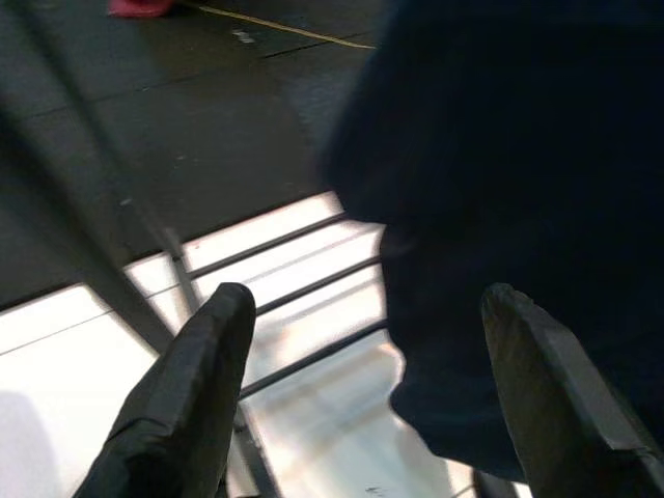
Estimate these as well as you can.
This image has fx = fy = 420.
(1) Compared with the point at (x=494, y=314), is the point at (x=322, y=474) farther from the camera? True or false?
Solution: True
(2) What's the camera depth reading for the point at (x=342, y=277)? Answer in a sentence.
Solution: The depth is 69.2 centimetres.
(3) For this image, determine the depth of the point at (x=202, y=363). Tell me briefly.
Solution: Roughly 7.1 centimetres.
